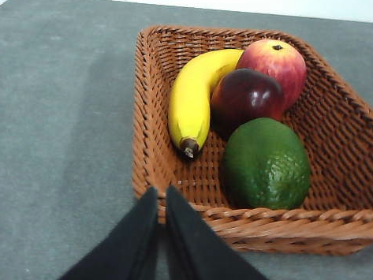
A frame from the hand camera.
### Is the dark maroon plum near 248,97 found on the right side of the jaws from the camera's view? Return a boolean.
true

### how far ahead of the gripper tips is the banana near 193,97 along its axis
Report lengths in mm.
191 mm

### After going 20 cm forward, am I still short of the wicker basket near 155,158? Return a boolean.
false

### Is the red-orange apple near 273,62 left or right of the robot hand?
right

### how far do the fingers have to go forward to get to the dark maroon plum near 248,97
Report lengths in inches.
7.0 in

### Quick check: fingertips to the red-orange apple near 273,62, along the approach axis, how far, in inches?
8.9 in

